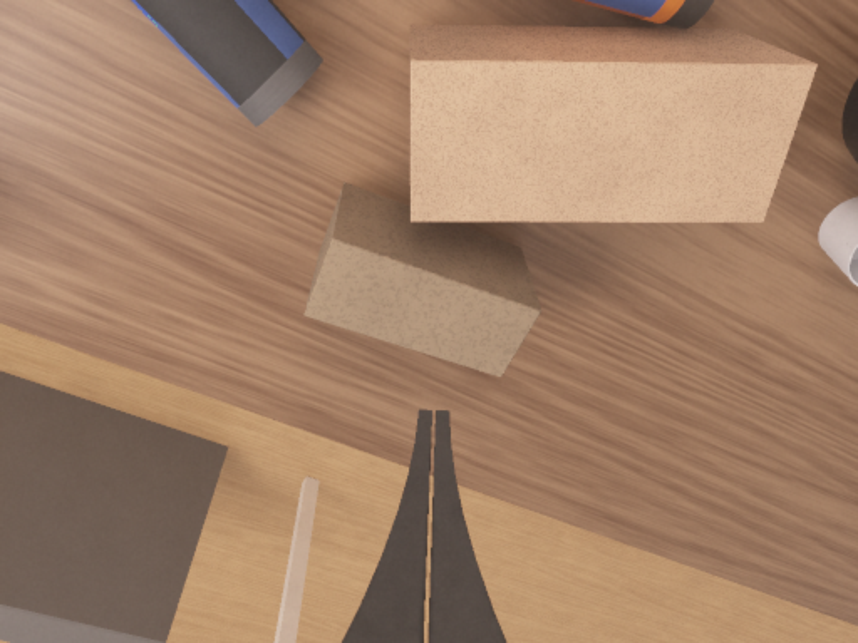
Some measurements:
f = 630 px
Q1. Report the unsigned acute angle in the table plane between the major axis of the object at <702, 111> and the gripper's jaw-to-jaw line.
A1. 0°

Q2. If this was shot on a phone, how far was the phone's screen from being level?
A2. 34°

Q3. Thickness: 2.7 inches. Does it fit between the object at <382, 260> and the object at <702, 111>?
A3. no

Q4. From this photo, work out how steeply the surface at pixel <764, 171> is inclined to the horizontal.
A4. 0°

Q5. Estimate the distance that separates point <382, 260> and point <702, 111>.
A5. 7.6 inches

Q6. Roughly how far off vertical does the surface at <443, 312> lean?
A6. 90°

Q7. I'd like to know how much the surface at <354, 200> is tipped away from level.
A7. 90°

